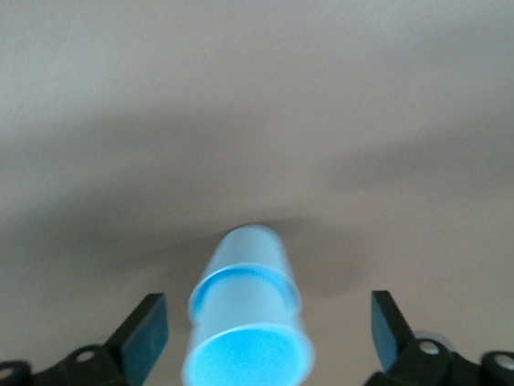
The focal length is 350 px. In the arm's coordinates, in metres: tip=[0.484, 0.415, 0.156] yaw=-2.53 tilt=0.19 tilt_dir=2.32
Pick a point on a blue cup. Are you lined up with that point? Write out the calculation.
Blue cup: pixel (240, 316)
Spot straight below the gripper: (275, 182)
Offset right in the picture ≈ -0.019 m
Offset up in the picture ≈ -0.033 m
Picture right, in the arm's axes = (cos(yaw), sin(yaw)) = (cos(-2.53), sin(-2.53)) = (-0.819, -0.574)
Picture up, in the arm's axes = (-sin(yaw), cos(yaw)) = (0.574, -0.819)
Move = offset right * picture right + offset up * picture up = -0.019 * (-0.819, -0.574) + (-0.033) * (0.574, -0.819) = (-0.003, 0.038) m
Goal = tip + move = (0.484, 0.415) + (-0.003, 0.038) = (0.481, 0.453) m
Distance to move = sqrt((-0.003)^2 + 0.038^2) = 0.038 m
Lined up (within 0.02 m)? 0.038 >= 0.02, so no
